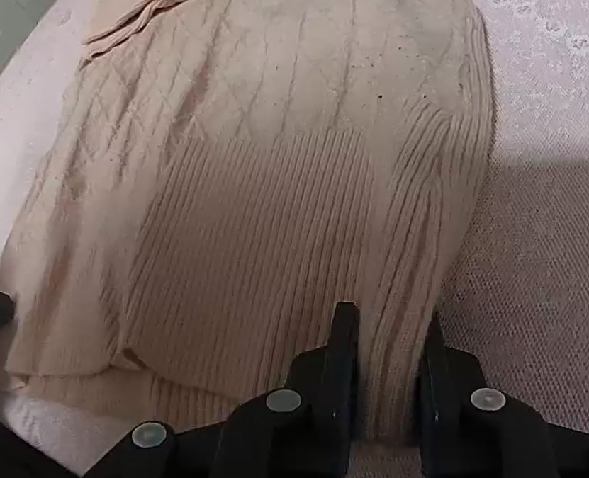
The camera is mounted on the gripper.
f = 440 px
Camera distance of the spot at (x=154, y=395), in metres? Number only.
0.156
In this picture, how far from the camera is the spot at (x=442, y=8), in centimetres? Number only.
17.2
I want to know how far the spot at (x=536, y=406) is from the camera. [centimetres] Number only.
9.4
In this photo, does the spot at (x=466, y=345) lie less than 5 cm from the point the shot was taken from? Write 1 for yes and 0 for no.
0
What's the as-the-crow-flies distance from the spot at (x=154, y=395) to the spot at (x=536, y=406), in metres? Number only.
0.131
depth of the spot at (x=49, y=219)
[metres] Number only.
0.264
